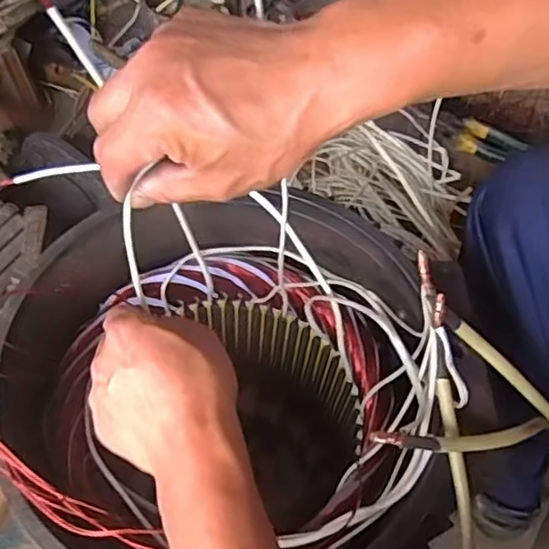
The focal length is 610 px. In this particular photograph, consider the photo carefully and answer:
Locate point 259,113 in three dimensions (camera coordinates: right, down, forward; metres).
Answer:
(-0.007, -0.072, 0.279)

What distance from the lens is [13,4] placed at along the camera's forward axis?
97.3 cm

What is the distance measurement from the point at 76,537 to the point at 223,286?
293mm

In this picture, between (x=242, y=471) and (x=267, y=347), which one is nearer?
(x=242, y=471)

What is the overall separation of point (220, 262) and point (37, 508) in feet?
0.924

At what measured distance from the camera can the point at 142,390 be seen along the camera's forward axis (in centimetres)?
33.8

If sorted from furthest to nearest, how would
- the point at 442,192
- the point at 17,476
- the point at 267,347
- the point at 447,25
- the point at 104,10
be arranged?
1. the point at 104,10
2. the point at 442,192
3. the point at 267,347
4. the point at 17,476
5. the point at 447,25

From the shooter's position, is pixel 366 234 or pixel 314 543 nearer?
pixel 314 543

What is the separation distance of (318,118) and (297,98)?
0.014m

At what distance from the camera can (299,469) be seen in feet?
2.566

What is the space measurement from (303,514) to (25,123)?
919 mm

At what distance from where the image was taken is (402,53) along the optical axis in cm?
27.5

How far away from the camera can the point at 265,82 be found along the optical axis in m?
0.280

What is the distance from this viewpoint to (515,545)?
0.786m

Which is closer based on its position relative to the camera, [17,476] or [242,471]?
[242,471]

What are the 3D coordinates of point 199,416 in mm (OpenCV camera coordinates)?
(-39, 75, 314)

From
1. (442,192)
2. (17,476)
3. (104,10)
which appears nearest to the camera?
(17,476)

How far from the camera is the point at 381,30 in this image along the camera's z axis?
27.5 centimetres

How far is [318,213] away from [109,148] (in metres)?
0.276

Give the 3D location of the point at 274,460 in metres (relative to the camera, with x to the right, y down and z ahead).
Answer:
(0.000, 0.248, 0.802)

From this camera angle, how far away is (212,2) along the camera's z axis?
1277 mm

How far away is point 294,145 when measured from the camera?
29.0cm

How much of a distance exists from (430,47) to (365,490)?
324 millimetres
